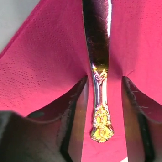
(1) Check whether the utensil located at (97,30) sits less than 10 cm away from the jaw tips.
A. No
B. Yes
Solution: B.
